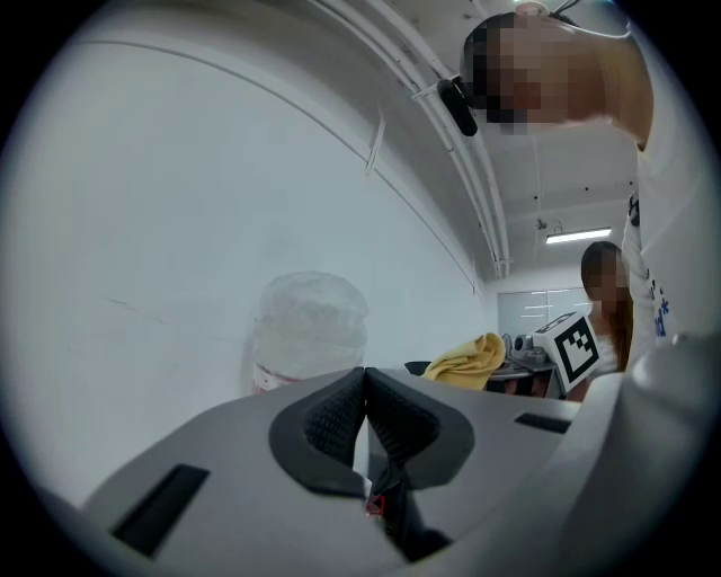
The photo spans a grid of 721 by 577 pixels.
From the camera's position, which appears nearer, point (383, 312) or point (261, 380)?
point (261, 380)

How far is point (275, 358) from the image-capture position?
10.44 inches

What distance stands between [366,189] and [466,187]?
121.9 centimetres

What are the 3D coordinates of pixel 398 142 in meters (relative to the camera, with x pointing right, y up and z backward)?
(0.276, 1.096, -1.056)

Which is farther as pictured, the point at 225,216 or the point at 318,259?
the point at 318,259

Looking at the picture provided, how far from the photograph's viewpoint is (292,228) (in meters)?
0.500

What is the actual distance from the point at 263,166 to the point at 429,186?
4.744ft

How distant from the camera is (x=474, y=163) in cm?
109.4

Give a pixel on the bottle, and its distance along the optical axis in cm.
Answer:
(310, 328), 27.4 cm

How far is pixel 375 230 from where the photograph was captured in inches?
30.82

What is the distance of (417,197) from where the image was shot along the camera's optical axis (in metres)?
1.144

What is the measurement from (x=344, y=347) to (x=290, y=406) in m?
0.240

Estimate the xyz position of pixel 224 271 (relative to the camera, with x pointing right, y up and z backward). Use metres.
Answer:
(-0.349, 0.038, -0.363)

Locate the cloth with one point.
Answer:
(468, 360)

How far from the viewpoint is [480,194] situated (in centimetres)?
135.2

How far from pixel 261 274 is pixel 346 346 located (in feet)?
1.036

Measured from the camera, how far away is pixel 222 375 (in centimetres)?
32.9

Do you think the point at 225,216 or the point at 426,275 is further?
the point at 426,275

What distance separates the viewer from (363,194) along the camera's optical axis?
74.0 cm
